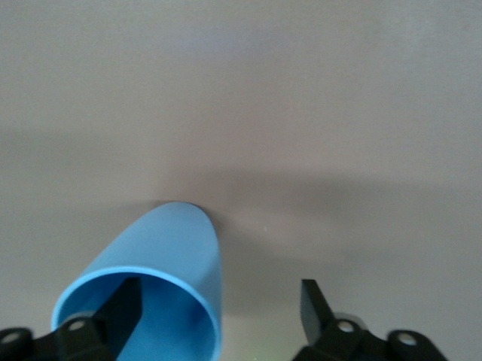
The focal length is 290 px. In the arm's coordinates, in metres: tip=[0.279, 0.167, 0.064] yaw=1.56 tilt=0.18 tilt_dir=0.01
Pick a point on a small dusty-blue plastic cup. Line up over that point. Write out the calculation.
Small dusty-blue plastic cup: at (168, 248)
Spot straight below the gripper: (223, 287)
Gap right in the image ~ -0.026 m
Gap up in the image ~ 0.030 m
Image right, in the arm's axes = (cos(yaw), sin(yaw)) = (cos(1.56), sin(1.56)) = (0.011, 1.000)
Image up, in the arm's axes = (-sin(yaw), cos(yaw)) = (-1.000, 0.011)
Move = gap right * image right + gap up * image up = -0.026 * (0.011, 1.000) + 0.030 * (-1.000, 0.011) = (-0.030, -0.026) m
Goal = tip + move = (0.279, 0.167) + (-0.030, -0.026) = (0.249, 0.141) m
Length of the move = sqrt((-0.030)**2 + (-0.026)**2) = 0.040 m
Lined up to begin with (within 0.02 m)? 0.040 >= 0.02, so no
